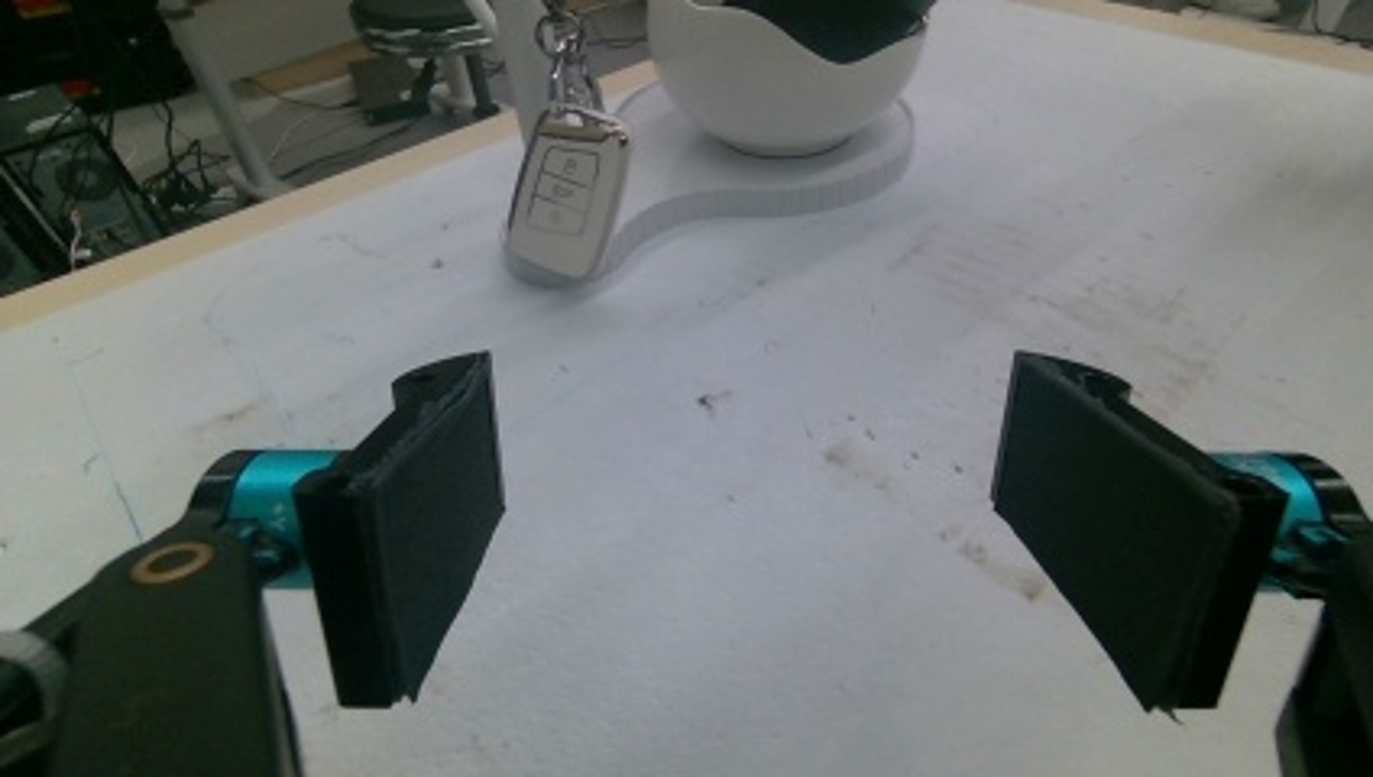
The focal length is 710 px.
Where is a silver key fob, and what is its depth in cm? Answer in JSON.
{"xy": [568, 189], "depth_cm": 28.3}
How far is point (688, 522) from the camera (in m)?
0.217
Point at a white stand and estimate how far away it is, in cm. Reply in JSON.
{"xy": [694, 182], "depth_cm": 33.9}
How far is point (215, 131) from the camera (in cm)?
195.2
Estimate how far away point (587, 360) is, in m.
0.273
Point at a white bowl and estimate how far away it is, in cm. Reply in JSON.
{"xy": [778, 101], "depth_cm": 31.2}
